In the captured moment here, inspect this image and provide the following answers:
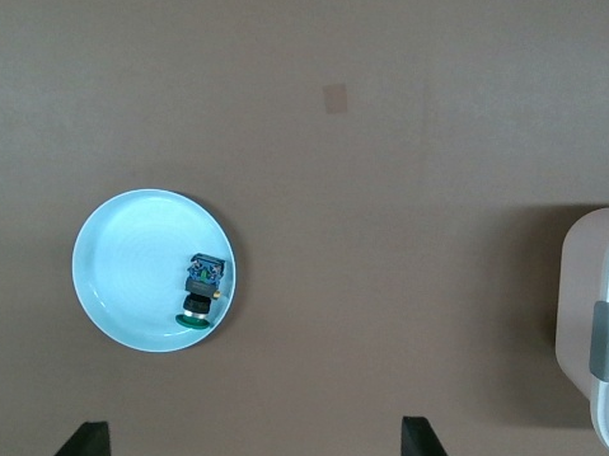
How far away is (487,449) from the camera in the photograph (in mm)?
564

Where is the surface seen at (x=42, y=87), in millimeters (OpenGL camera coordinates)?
(-289, 156, -536)

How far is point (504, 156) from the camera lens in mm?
526

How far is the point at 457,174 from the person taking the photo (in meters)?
0.530

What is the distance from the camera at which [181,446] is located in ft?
1.903

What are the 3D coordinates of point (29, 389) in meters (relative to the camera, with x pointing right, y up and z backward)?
(-0.333, -0.196, -0.579)

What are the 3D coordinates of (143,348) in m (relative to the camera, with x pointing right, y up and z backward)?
(-0.183, -0.137, -0.548)

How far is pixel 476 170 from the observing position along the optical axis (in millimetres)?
528

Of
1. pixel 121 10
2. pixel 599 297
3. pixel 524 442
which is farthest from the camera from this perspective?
pixel 524 442

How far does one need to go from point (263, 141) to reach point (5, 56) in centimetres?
30.0

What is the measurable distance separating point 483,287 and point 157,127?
0.398m

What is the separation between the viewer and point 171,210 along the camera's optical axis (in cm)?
54.4

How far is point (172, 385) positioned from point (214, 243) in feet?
0.591

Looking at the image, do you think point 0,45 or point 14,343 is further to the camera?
point 14,343

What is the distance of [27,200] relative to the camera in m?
0.551

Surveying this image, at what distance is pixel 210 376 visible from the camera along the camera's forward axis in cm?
56.8

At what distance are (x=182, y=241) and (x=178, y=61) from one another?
19.5cm

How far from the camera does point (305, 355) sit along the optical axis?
0.560 m

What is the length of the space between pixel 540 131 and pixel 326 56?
0.237 meters

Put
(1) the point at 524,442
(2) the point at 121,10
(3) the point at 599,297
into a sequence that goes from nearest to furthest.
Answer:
(3) the point at 599,297 → (2) the point at 121,10 → (1) the point at 524,442

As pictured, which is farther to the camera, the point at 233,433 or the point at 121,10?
the point at 233,433

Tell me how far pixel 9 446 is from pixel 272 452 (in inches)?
12.94

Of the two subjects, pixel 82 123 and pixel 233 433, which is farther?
pixel 233 433
